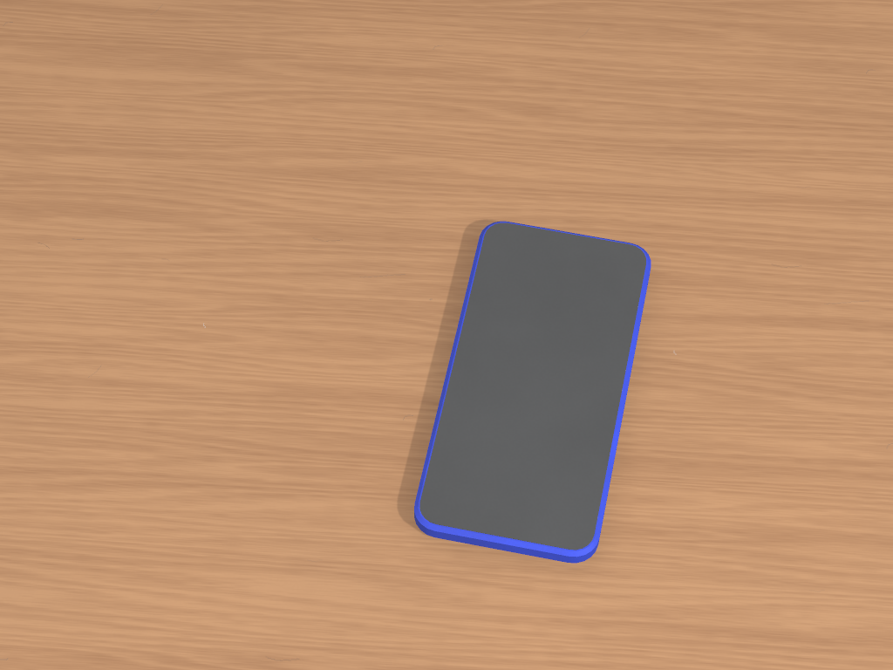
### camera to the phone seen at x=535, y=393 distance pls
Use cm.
About 85.9 cm from the camera.

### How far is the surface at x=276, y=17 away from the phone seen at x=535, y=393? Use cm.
Estimated: 22.0 cm.

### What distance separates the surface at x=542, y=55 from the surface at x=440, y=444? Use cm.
Just about 20.1 cm.

